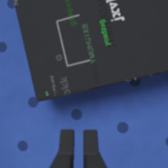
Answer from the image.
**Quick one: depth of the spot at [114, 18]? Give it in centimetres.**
20 centimetres

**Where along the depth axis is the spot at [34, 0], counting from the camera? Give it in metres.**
0.20 metres

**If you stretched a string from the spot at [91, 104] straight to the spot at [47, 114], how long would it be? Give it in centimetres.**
3 centimetres

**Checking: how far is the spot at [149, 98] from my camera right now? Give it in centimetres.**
22 centimetres

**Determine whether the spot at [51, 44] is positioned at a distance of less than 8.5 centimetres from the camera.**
No

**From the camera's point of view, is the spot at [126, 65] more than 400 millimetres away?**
No

